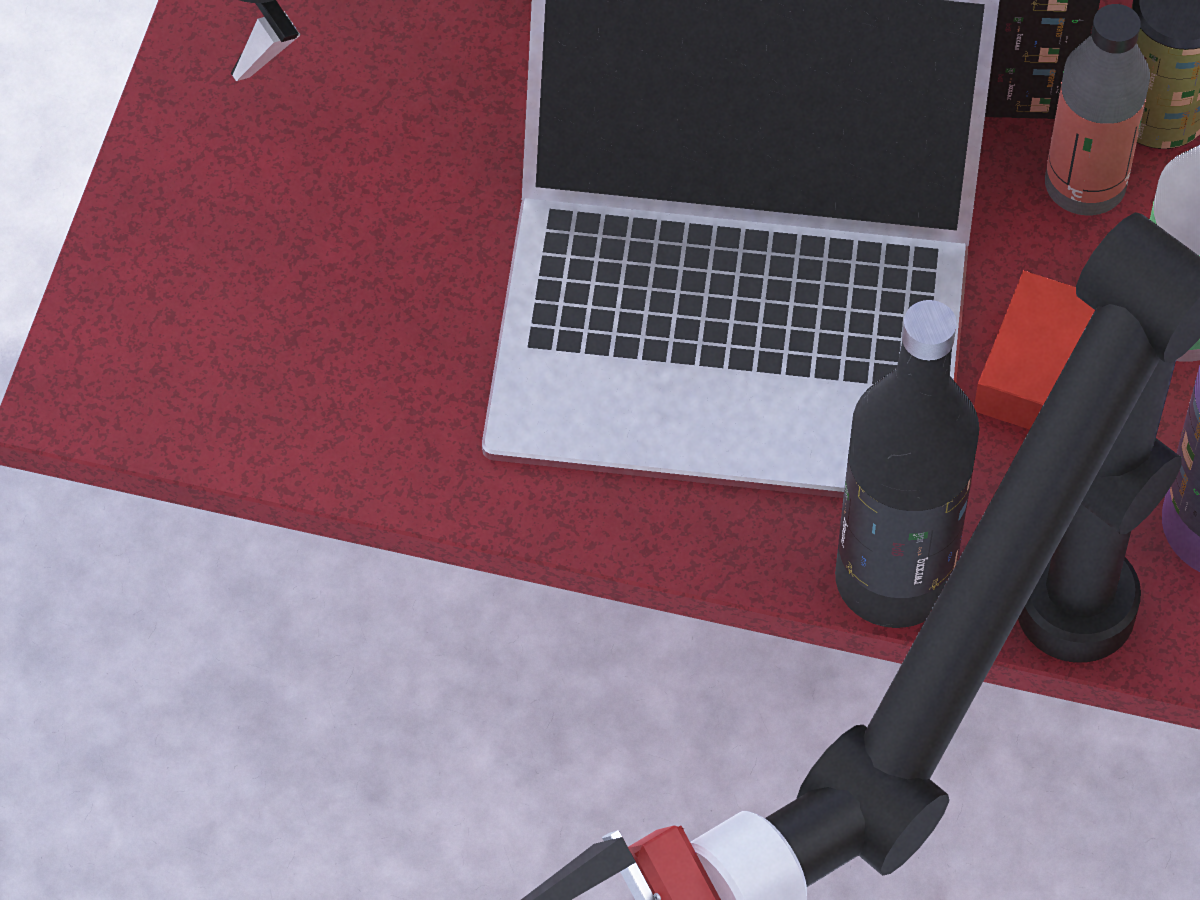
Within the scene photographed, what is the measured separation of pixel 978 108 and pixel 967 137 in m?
0.022

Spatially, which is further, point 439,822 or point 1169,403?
point 439,822

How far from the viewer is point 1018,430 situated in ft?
7.933

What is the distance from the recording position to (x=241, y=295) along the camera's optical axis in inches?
97.32

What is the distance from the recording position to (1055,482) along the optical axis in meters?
2.013

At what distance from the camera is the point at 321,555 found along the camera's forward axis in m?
3.354

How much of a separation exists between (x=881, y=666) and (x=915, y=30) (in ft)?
3.320

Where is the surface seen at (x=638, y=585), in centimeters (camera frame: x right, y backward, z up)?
(2.5, -236.1, -8.7)

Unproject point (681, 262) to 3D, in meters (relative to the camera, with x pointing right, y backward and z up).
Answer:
(0.055, -2.471, 0.125)

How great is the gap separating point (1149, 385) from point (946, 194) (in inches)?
16.38

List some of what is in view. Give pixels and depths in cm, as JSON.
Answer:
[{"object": "bottle", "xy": [907, 478], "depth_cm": 218.3}]

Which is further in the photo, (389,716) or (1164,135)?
(389,716)

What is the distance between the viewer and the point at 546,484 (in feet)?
7.866

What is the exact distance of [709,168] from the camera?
2.469 meters

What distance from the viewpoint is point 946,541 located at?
226.4 cm

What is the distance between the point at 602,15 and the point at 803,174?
174mm

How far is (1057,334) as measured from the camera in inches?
95.00
